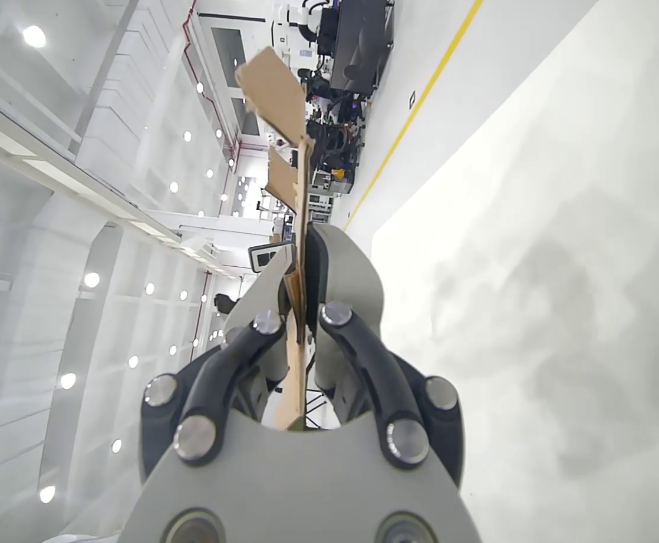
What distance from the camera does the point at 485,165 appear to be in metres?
0.33

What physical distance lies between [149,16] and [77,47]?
1.24 m

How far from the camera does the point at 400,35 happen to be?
7.783 feet

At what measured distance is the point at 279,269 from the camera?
0.11m

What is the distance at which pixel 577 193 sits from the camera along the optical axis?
0.685 ft

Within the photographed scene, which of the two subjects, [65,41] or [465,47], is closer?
[465,47]

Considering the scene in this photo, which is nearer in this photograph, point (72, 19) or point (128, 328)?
point (72, 19)

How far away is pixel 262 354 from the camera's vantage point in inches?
3.24

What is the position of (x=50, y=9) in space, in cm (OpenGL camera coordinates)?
(-332.5, 308.4, -246.8)

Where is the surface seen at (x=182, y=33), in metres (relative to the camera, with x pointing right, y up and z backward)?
(-2.615, 4.220, -4.210)

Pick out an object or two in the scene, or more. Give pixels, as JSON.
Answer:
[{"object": "cardboard", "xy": [277, 99]}]

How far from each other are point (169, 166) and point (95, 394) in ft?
13.79

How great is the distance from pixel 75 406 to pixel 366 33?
6415mm

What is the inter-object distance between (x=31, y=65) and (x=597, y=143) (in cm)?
478.4

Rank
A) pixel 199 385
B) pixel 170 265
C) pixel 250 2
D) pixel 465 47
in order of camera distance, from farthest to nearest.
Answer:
pixel 170 265 > pixel 250 2 > pixel 465 47 > pixel 199 385

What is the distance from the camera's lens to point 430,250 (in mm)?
457

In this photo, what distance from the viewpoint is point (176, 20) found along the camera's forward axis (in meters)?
4.00

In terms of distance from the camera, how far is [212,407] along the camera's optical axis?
6.5 centimetres
